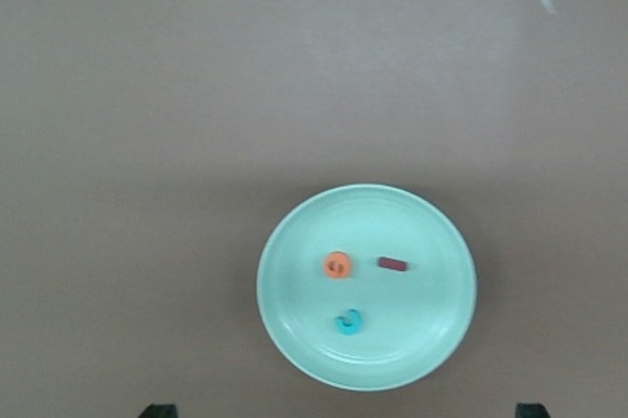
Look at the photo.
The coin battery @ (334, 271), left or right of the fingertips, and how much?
I can't tell, because I don't see any coin battery.
My fingers vs the green plate @ (424, 320): how far apart, left to right?
Right by 48 millimetres.
